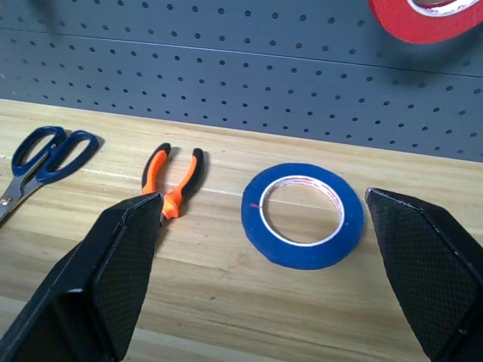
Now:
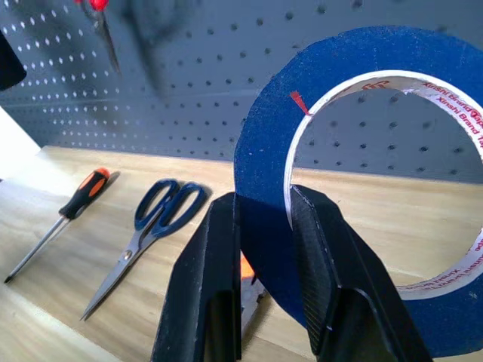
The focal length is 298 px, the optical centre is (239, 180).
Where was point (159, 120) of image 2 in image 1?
[41, 60]
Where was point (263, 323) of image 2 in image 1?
[162, 246]
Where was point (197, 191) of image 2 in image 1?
[88, 139]
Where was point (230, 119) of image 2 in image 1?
[127, 69]
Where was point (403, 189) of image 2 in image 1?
[271, 143]
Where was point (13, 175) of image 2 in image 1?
out of view
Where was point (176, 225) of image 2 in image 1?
[65, 171]
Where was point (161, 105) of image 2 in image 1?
[46, 42]
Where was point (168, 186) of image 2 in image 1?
[52, 134]
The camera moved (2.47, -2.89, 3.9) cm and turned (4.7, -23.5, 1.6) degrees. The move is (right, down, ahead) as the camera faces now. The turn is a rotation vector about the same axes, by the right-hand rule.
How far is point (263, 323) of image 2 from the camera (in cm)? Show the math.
Same point in image 1: (162, 246)
Lens distortion: small
With the camera's turn undone = (162, 246) rotated by (-4.7, 23.5, -1.6) degrees = (288, 271)
Parallax in y = 271 - 323 = -52 px
Pixels from centre = 271 - 180 = 91 px
Depth = (focal length · move down - pixels from centre · move ahead) / parallax = (298 · (-2.89) - 91 · 3.9) / (-52) = (-861.22 - 354.9) / (-52) = -1216.12 / (-52) = 23.4 cm
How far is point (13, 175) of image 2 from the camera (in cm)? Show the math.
Same point in image 1: out of view, so can't triangulate
Depth ≈ 59.2 cm
